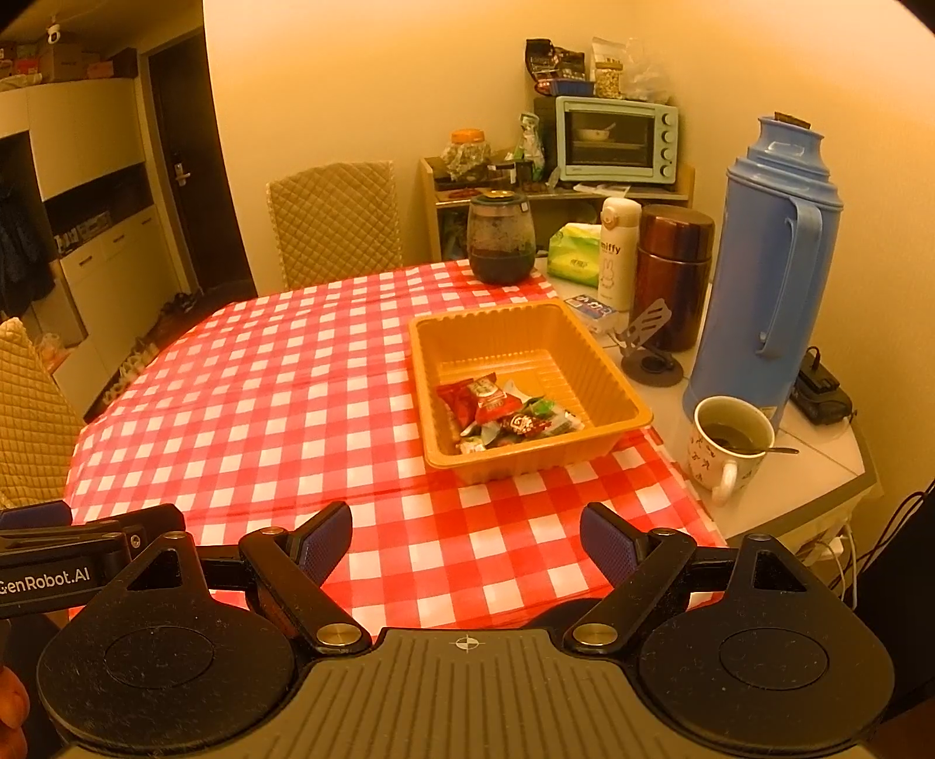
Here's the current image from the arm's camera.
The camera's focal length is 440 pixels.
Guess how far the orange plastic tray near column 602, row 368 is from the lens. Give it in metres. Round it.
I'd say 0.46 metres.
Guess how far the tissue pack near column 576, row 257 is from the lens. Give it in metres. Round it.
I'd say 0.77 metres.
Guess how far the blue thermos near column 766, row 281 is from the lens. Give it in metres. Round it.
I'd say 0.32 metres.
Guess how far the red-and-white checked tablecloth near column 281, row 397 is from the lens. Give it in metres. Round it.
I'd say 0.57 metres.
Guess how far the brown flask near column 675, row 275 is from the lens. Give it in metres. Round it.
I'd say 0.53 metres.
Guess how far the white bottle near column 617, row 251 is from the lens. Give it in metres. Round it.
I'd say 0.63 metres.
